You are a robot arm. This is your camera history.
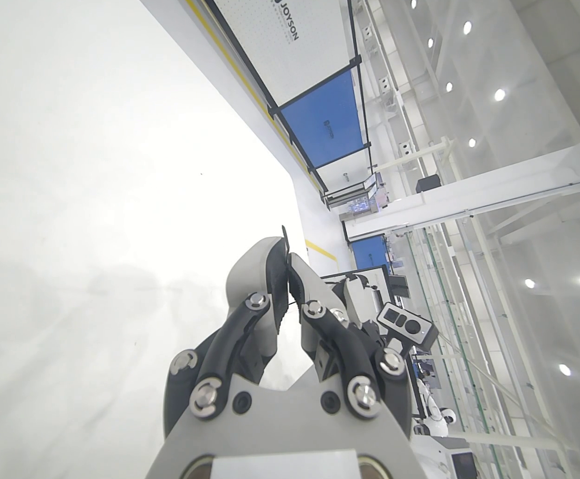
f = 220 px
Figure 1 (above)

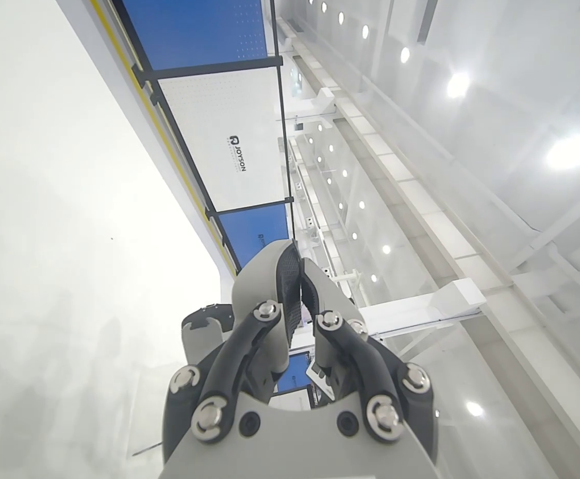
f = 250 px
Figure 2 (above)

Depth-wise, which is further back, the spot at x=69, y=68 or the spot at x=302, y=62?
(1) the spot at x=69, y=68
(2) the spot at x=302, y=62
2
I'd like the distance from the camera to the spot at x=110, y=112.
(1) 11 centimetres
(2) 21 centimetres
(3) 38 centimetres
3
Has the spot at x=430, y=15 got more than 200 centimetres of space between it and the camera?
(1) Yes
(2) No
1
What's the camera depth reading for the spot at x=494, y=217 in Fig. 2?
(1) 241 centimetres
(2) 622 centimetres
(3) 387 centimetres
3
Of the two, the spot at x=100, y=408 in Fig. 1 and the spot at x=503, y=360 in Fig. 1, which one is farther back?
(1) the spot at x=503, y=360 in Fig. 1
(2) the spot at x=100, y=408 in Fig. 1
1
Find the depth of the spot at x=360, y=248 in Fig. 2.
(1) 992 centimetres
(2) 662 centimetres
2
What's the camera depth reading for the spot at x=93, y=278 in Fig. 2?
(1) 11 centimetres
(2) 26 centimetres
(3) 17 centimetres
2
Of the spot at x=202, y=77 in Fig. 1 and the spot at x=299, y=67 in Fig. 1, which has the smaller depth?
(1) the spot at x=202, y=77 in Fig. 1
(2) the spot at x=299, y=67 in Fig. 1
1
